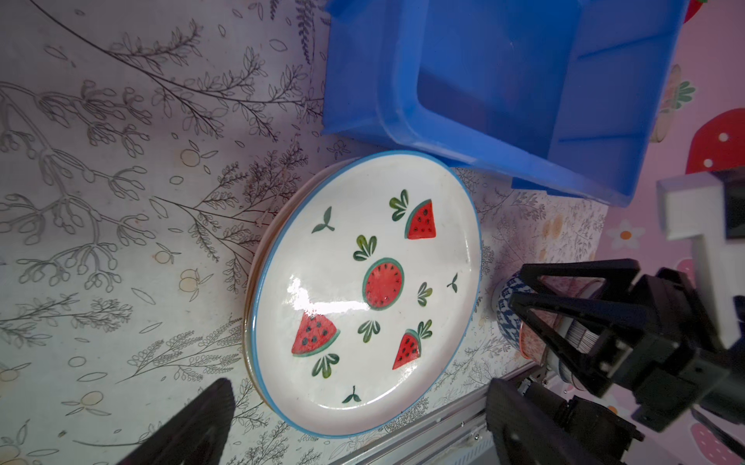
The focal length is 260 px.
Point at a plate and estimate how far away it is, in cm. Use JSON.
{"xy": [363, 296], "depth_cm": 19.6}
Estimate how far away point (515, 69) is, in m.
0.280
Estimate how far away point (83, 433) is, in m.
0.145
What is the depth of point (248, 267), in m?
0.176
